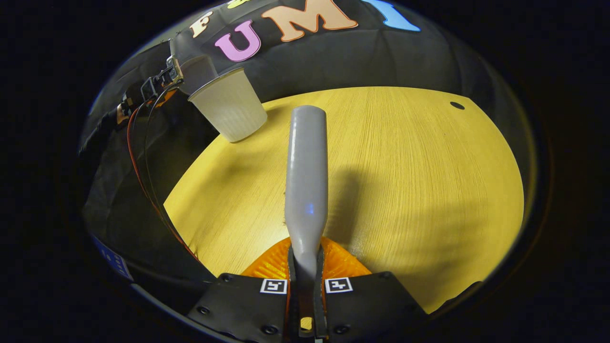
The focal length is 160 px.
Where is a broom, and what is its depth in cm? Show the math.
Position in the image: (306, 181)
Edges: (285, 192), (327, 194)
Size in pixels = √((327 − 285)² + (194 − 192)²) = 42 px
Physical size ≈ 2.9 cm
Distance from the camera = focal length × physical size / size in pixels = 160 × 2.9 / 42 = 11.0 cm
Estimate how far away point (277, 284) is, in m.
0.07
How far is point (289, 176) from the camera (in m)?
0.11
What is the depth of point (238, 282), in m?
0.07
